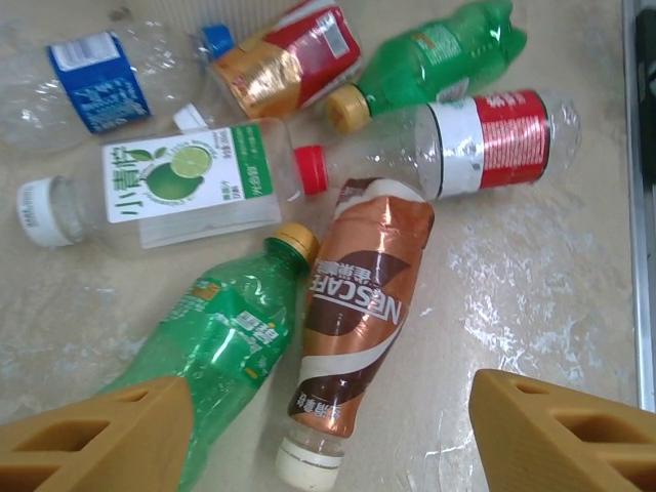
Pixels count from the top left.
Input: Is it wrong to say the brown Nescafe bottle @ (359, 309) isn't to the left of the green bottle @ (215, 349)?
Options: no | yes
Output: no
Input: To guide a person at the camera from the brown Nescafe bottle @ (359, 309) to the green bottle @ (215, 349), do I say go right or left?
Options: left | right
Output: left
Input: Is nudging the lime-label bottle @ (174, 194) to the right in the camera frame the way to close the gap between it and the gripper?
Options: no | yes
Output: yes
